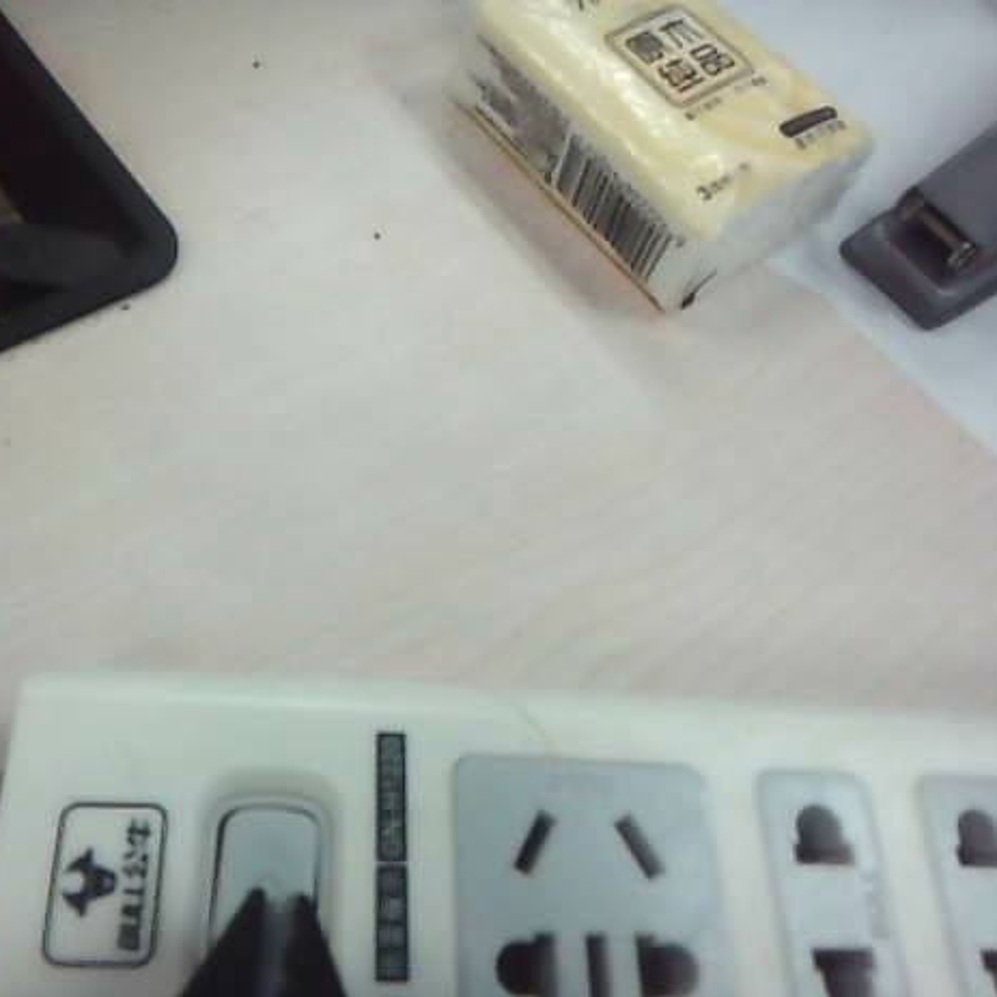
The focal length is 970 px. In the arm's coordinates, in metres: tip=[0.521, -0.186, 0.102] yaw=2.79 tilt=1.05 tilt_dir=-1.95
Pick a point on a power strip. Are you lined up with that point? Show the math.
Power strip: at (520, 862)
Spot straight below the gripper: (282, 979)
Gap right in the image ≈ 0.028 m
Gap up in the image ≈ 0.010 m
Image right, in the arm's axes = (cos(yaw), sin(yaw)) = (cos(2.79), sin(2.79)) = (-0.939, 0.344)
Image up, in the arm's axes = (-sin(yaw), cos(yaw)) = (-0.344, -0.939)
Move = gap right × image right + gap up × image up = 0.028 × (-0.939, 0.344) + 0.010 × (-0.344, -0.939) = (-0.030, 0.000) m
Goal = tip + move = (0.521, -0.186) + (-0.030, 0.000) = (0.491, -0.186) m
Length of the move = √((-0.030)² + 0.000²) = 0.030 m
Lined up (within 0.02 m)? 0.030 ≥ 0.02, so no
